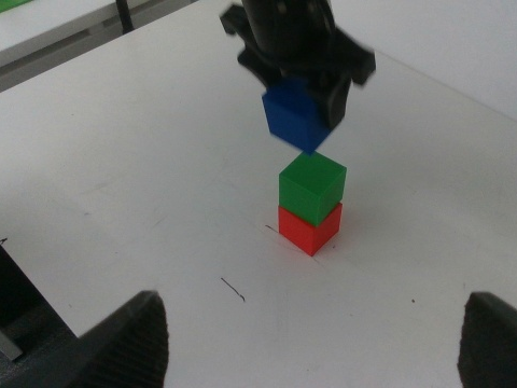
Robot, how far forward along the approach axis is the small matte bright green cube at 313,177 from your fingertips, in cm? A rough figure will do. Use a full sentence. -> Along where the gripper points, the separation between its tips and the small matte bright green cube at 313,177 is 36 cm.
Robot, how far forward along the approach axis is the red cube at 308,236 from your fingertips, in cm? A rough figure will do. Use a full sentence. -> Along where the gripper points, the separation between its tips and the red cube at 308,236 is 38 cm.
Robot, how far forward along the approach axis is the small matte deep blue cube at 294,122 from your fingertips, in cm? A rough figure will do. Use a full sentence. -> Along where the gripper points, the separation between its tips and the small matte deep blue cube at 294,122 is 30 cm.
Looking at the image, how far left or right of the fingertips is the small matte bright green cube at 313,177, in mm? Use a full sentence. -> Centering the tool tip on the small matte bright green cube at 313,177 calls for a sideways translation of 17 mm right.
